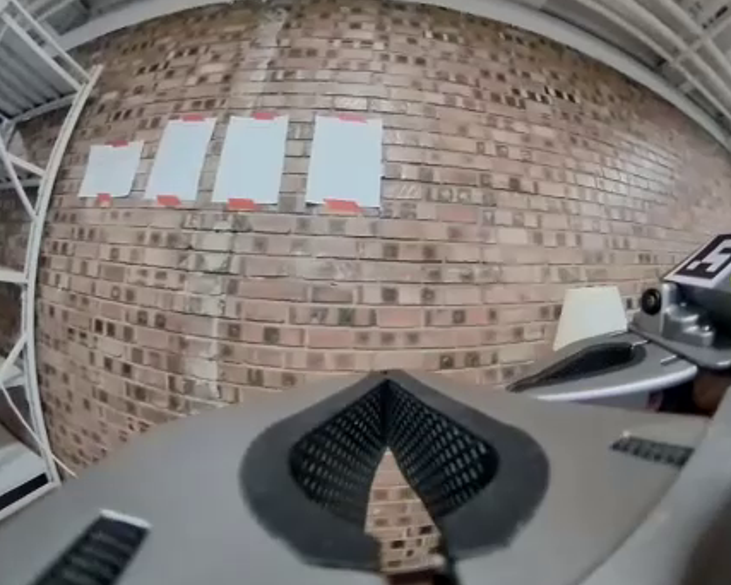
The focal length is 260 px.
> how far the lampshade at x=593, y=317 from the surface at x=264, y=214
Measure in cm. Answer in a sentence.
The actual distance between the lampshade at x=593, y=317 and the surface at x=264, y=214 is close to 90.9 centimetres.
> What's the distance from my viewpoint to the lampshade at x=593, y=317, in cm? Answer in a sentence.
The distance between the lens and the lampshade at x=593, y=317 is 51.3 centimetres.
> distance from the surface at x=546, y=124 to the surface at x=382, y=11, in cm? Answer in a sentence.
The real-world distance between the surface at x=546, y=124 and the surface at x=382, y=11 is approximately 83.8 centimetres.
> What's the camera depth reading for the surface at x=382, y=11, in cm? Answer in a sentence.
The picture puts the surface at x=382, y=11 at a depth of 68.0 centimetres.
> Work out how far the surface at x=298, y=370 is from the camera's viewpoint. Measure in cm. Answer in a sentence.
The surface at x=298, y=370 appears at a camera distance of 69.5 centimetres.
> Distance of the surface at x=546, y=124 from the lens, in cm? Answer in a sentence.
The surface at x=546, y=124 has a depth from the camera of 71.8 centimetres.
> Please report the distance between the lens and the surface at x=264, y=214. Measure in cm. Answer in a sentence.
The picture puts the surface at x=264, y=214 at a depth of 68.3 centimetres.
